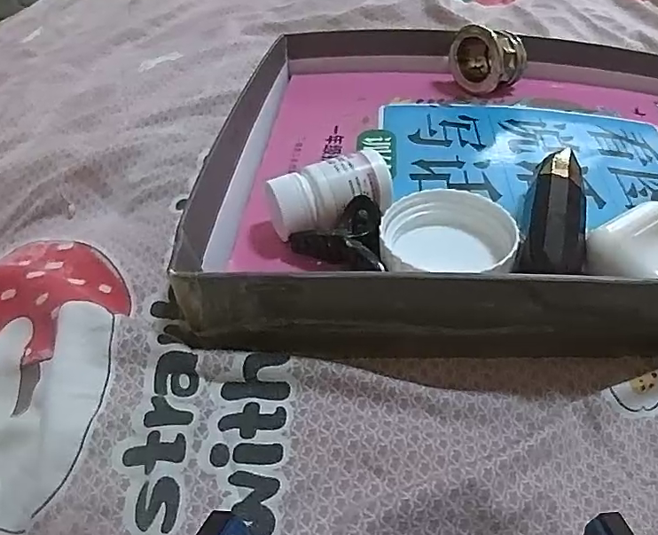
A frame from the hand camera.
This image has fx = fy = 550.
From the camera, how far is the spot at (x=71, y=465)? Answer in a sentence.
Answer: The spot at (x=71, y=465) lies at roughly 152 mm from the camera.
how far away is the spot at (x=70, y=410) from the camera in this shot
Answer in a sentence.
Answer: The estimated depth of the spot at (x=70, y=410) from the camera is 164 mm.
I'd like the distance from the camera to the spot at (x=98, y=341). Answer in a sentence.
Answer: The range from the camera to the spot at (x=98, y=341) is 181 mm.
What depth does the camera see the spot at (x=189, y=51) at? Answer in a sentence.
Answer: The spot at (x=189, y=51) has a depth from the camera of 399 mm.
